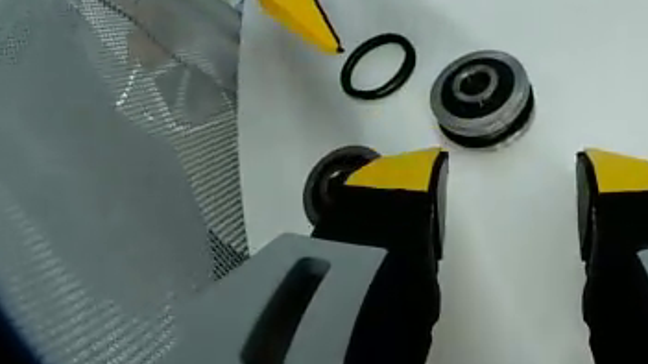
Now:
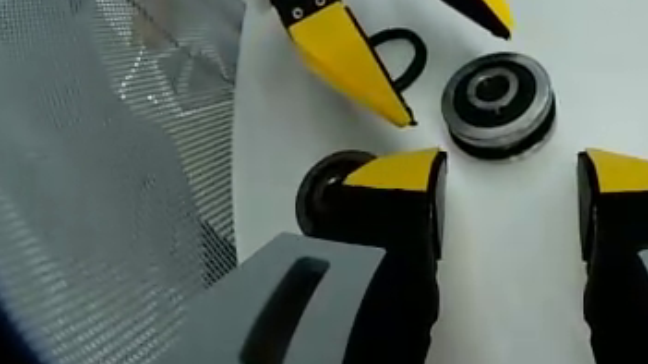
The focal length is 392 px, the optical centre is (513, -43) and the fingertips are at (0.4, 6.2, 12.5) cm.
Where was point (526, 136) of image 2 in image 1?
[509, 124]
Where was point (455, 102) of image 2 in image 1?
[442, 97]
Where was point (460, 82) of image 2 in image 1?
[446, 79]
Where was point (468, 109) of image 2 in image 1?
[453, 103]
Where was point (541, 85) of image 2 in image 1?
[519, 78]
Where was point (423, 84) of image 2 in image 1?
[413, 83]
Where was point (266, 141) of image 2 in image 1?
[272, 143]
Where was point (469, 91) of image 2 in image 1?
[455, 87]
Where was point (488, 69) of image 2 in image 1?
[470, 66]
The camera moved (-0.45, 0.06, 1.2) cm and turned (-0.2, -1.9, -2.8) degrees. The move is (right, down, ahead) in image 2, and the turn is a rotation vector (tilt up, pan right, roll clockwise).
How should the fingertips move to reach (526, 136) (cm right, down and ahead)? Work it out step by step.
In image 1: (509, 124)
Lens distortion: significant, but it mostly cancels in the depth
With the camera's turn undone = (509, 124) rotated by (0.2, 1.9, 2.8) degrees = (514, 122)
Shift in y = 122 − 136 = -14 px
Pixels from centre = 122 − (-43) = 165 px
Depth = (focal length × move down − pixels from centre × move ahead) / shift = (392 × 0.06 − 165 × 1.2) / (-14) = (23.52 − 198) / (-14) = -174.48 / (-14) = 12.5 cm
Right of the camera ≈ 0.5 cm
Down from the camera ≈ 6.1 cm
Offset = (right, down, depth) − fingertips = (0.5, 6.1, 12.5) − (0.4, 6.2, 12.5) = (0.1, -0.1, 0.0) cm
Between the fingers? yes
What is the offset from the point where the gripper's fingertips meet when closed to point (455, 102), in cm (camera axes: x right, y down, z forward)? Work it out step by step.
In image 1: (442, 97)
Lens distortion: too large to triangulate
Depth ≈ 13.7 cm
Right of the camera ≈ -2.2 cm
Down from the camera ≈ 5.4 cm
Offset = (right, down, depth) − fingertips = (-2.2, 5.4, 13.7) − (0.4, 6.2, 12.5) = (-2.6, -0.8, 1.2) cm
Between the fingers? maybe
